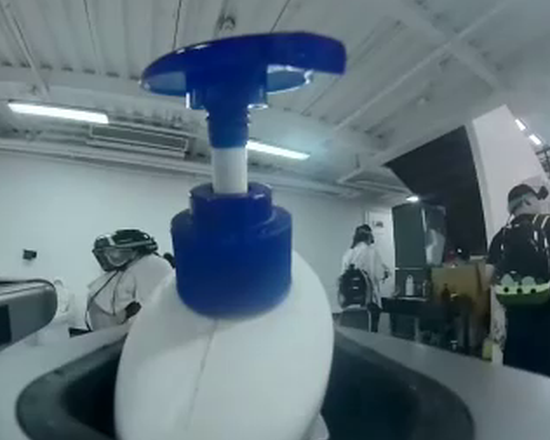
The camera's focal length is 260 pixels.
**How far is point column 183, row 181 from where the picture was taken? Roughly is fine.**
3.7 metres.

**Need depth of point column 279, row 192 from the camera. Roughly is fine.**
4.4 metres.

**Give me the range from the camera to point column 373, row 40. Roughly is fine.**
1.8 metres.

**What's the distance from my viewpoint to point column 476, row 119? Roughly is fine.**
2.4 metres.

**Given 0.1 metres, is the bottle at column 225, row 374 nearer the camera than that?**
Yes.

